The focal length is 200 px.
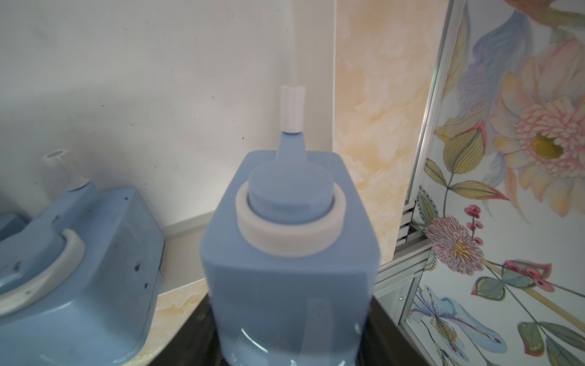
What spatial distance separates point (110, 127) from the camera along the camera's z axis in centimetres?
12.5

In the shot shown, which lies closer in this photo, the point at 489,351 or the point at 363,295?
the point at 363,295

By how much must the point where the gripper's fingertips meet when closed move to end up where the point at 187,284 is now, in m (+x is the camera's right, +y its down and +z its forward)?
(-0.074, 0.024, 0.057)

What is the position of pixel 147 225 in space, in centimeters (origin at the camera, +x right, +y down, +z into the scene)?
(-10.0, 3.3, 14.7)

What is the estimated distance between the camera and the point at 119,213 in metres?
0.121

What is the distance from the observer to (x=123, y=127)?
127 millimetres

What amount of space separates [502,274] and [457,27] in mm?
287

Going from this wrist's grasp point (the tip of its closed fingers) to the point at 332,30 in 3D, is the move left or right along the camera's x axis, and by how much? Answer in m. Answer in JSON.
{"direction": "right", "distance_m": 0.023}

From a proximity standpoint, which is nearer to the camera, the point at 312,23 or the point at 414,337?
the point at 312,23

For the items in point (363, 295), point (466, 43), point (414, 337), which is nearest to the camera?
point (363, 295)

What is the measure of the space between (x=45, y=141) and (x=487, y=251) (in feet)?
1.471

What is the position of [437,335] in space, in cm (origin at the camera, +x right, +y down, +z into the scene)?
(30.6, 29.9, 41.1)

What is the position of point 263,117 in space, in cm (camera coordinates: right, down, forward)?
(-1.6, -4.0, 15.2)

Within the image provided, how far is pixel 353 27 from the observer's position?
0.146 meters

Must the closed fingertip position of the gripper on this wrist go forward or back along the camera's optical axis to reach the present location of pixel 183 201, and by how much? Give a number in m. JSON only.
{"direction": "forward", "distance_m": 0.068}

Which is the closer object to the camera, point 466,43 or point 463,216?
point 466,43

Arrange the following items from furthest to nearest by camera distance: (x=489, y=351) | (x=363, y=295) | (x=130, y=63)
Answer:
(x=489, y=351)
(x=130, y=63)
(x=363, y=295)

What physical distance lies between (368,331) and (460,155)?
0.286 m

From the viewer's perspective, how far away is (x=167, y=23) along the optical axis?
4.37 inches

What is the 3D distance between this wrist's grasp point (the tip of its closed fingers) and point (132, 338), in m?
0.085

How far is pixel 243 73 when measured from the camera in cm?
13.4

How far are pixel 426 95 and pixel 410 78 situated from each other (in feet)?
0.097

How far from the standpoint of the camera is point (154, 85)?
0.122m

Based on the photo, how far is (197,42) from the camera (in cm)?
11.9

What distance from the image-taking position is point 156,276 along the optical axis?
0.468 ft

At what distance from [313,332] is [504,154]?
288 mm

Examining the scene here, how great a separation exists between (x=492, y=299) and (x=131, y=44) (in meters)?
0.468
